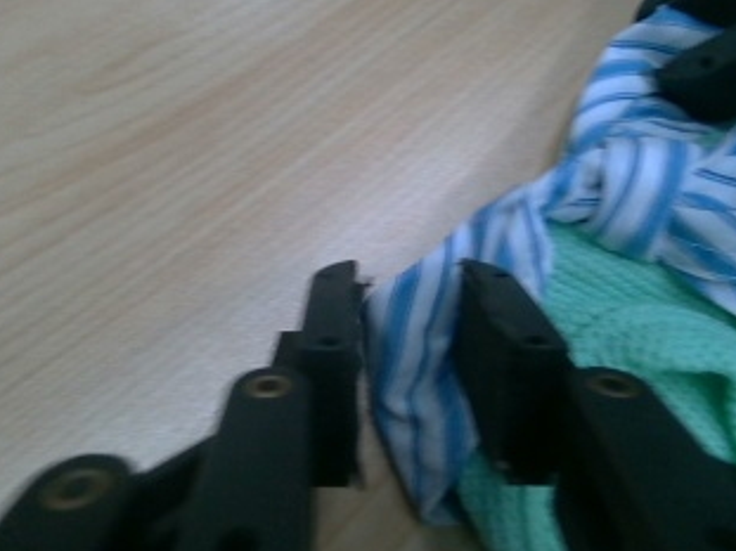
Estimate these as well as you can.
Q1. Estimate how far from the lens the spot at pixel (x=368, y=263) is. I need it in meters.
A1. It's about 0.119 m away.

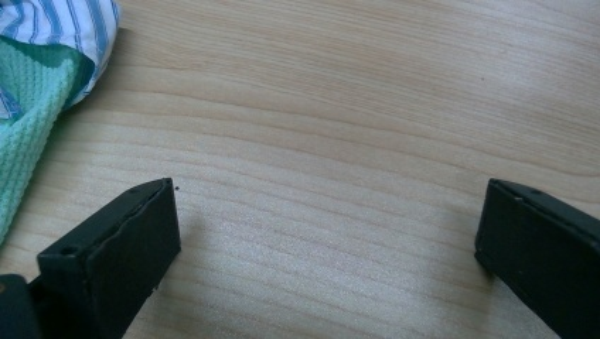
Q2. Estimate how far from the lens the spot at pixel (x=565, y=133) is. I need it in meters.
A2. It's about 0.113 m away.

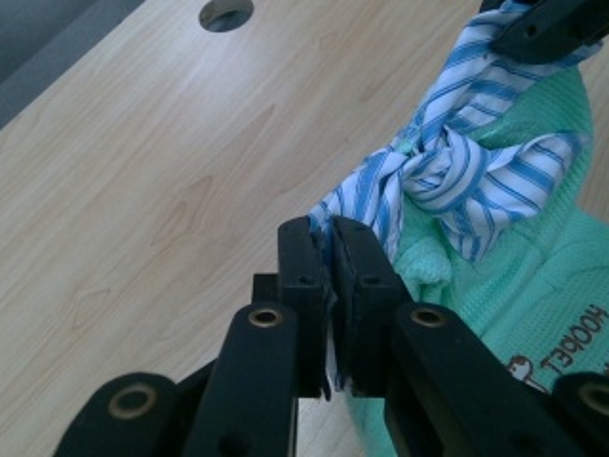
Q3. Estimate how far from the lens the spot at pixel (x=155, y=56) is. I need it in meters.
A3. It's about 0.339 m away.

